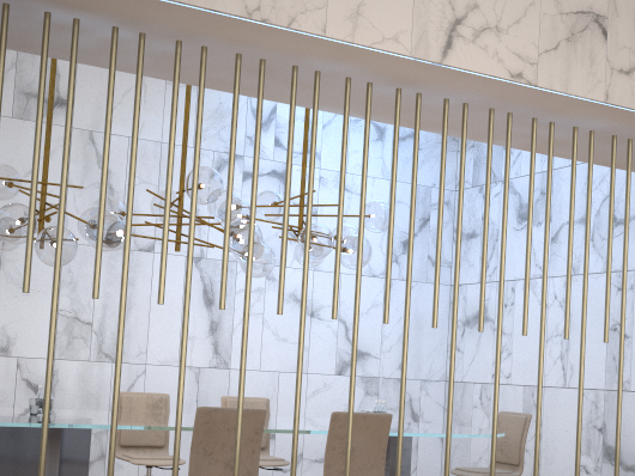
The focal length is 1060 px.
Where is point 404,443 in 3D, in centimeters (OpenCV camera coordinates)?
(74, 174, 890)

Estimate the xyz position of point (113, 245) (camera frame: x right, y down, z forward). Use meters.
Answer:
(-1.43, 0.06, 7.59)

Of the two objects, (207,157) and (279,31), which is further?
(207,157)

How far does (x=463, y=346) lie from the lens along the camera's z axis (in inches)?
526

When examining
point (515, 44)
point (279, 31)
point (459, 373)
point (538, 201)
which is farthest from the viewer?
point (459, 373)

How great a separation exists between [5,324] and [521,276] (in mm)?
5804

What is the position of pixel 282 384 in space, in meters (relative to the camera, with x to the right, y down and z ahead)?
(-0.42, 1.74, 12.56)

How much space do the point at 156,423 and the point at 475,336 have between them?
648 cm

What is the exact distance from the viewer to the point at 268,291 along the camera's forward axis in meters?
12.6

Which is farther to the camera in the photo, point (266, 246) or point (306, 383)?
point (306, 383)

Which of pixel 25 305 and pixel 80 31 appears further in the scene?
pixel 25 305

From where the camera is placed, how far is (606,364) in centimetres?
1098

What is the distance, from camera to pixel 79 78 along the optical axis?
11799 millimetres

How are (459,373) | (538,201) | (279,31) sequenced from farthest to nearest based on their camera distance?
(459,373) → (538,201) → (279,31)

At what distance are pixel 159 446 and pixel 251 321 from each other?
3101 millimetres

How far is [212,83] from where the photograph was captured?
4778 mm

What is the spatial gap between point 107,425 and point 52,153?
5260 millimetres

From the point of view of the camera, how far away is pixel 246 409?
7.04 meters

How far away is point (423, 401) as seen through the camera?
44.1 feet

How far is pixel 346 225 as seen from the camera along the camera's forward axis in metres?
9.35

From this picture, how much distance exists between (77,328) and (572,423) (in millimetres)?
5451

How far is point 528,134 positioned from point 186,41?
193 centimetres

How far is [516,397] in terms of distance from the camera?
40.2 ft
